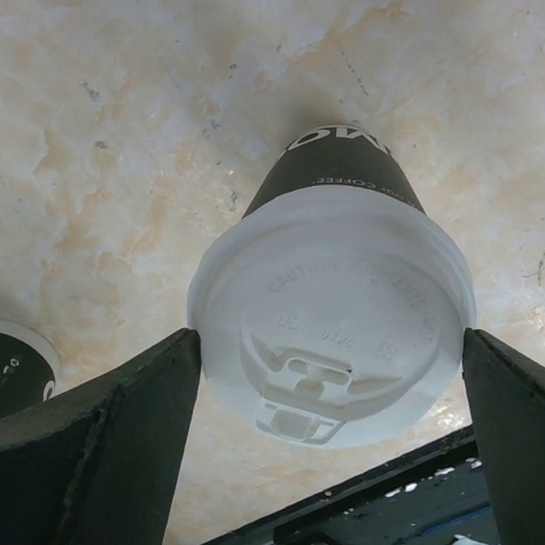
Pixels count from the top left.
Query: gap between jaw tips and the lid at (331, 297)?
Result: Distance is 0.018 m.
